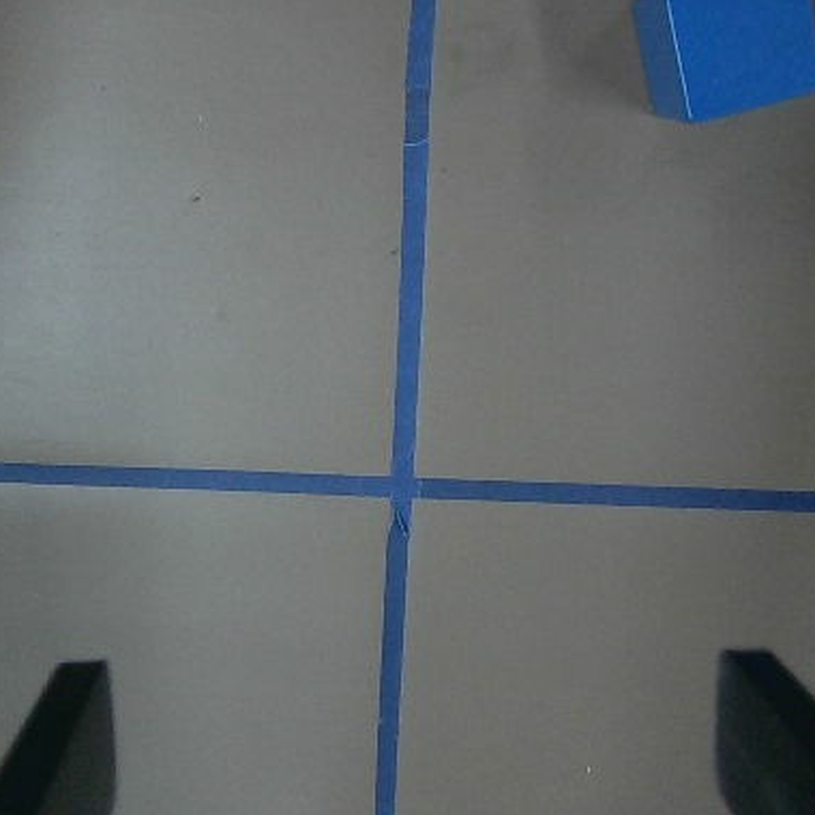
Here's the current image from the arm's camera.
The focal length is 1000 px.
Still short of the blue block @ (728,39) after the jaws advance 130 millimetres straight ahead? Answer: Yep.
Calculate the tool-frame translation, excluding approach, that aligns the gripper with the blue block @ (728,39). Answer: Go 0.127 metres right and 0.135 metres up.
